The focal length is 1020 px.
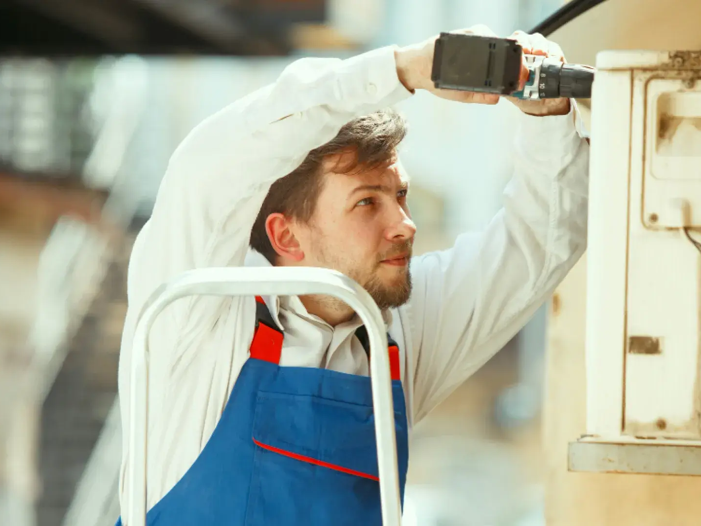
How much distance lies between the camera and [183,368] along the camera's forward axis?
1.85 m

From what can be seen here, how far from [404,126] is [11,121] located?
27.2ft

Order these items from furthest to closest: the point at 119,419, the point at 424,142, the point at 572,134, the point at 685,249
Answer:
the point at 424,142 > the point at 119,419 > the point at 572,134 > the point at 685,249

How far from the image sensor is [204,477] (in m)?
1.78

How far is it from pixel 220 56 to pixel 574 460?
8235 millimetres

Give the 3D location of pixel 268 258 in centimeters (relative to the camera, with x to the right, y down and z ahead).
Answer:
(-17, -1, 218)

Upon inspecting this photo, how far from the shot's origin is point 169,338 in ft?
5.93

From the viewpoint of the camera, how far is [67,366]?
7.63m

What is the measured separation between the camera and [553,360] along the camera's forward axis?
8.20 feet

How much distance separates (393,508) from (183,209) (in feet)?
2.33

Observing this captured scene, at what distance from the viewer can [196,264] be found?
5.87 feet

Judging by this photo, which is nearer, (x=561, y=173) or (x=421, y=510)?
(x=561, y=173)

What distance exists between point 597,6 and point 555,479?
1154 millimetres

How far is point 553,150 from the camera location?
187 cm

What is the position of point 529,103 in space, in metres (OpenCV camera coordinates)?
(0.31, -0.28, 1.78)

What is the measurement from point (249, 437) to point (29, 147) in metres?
8.28

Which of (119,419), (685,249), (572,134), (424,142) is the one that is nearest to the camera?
(685,249)

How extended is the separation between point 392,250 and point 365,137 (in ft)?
0.75

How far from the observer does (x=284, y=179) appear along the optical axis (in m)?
2.09

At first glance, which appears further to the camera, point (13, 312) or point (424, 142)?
point (424, 142)

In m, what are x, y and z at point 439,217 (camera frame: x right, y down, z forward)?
(1.30, -0.65, 14.83)

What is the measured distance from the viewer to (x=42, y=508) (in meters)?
7.20

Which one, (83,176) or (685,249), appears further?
(83,176)
